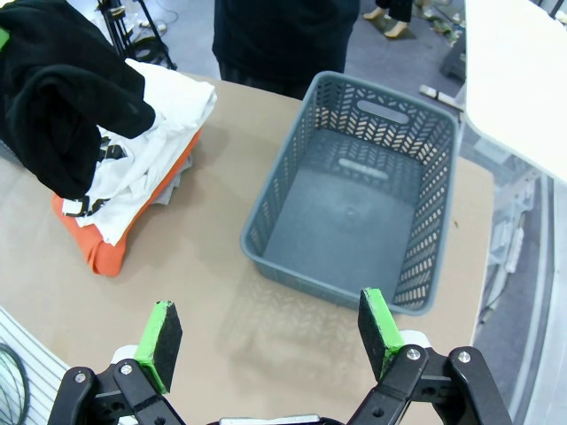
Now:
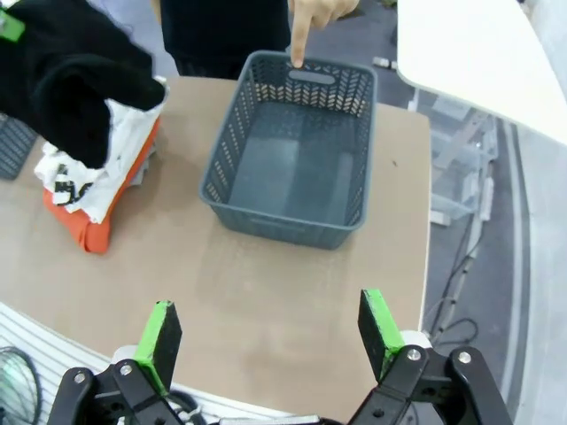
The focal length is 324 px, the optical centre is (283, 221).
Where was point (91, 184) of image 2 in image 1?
[108, 200]
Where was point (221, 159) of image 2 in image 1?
[269, 199]
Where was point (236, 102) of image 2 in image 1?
[296, 130]
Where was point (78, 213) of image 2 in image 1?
[90, 229]
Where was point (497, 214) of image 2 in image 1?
[522, 267]
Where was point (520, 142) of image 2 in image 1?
[555, 195]
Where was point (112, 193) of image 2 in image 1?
[133, 212]
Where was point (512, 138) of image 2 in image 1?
[547, 189]
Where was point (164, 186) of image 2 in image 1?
[194, 210]
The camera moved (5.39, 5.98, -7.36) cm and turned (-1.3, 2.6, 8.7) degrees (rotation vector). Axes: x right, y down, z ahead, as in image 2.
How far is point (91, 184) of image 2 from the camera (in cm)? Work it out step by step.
Match in image 1: (108, 200)
Lens distortion: too large to triangulate
Depth by eye ≈ 47.2 cm
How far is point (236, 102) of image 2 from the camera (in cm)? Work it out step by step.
Match in image 1: (296, 130)
Lens distortion: too large to triangulate
Depth by eye ≈ 48.1 cm
